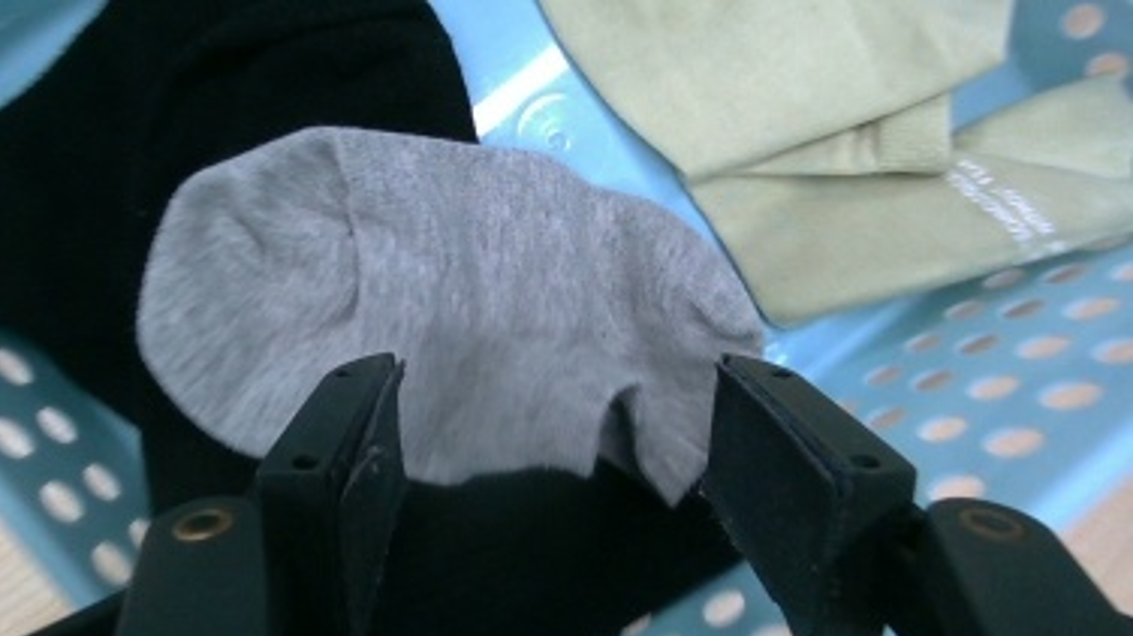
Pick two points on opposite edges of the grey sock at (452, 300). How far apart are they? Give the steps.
Real size ≈ 7.6 cm
Edges: (427, 481), (474, 147)
Size in pixels = √((474 - 427)² + (481 - 147)²) = 337 px
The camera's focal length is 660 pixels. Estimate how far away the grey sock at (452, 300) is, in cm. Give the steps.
Distance from the camera = focal length · real size / size in pixels = 660 · 7.6 / 337 = 14.9 cm
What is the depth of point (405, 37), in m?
0.150
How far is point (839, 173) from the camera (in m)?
0.175
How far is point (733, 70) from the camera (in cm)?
17.2
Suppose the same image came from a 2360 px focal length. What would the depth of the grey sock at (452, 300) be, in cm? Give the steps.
Distance from the camera = focal length · real size / size in pixels = 2360 · 7.6 / 337 = 53.2 cm
